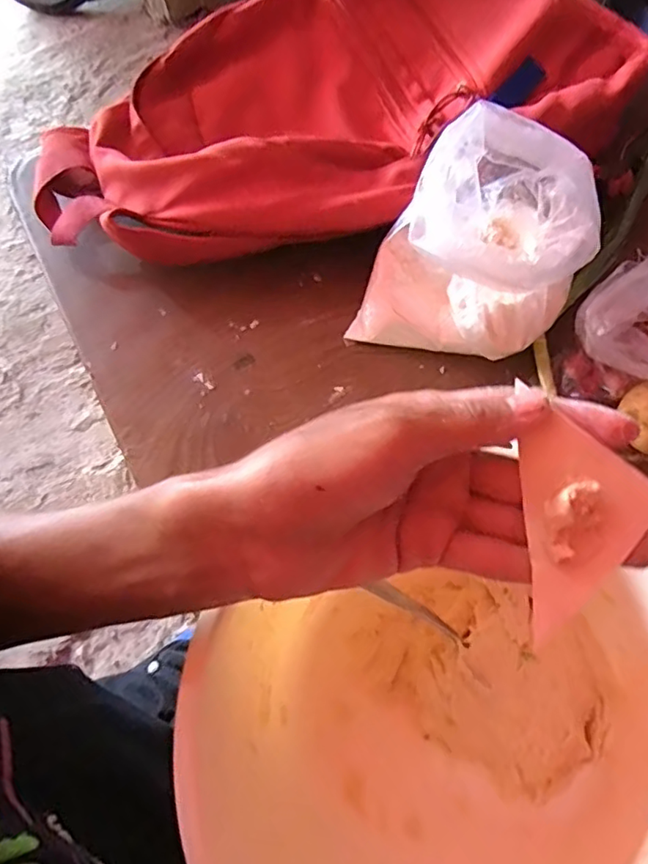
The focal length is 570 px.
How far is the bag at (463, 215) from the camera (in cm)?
39.9
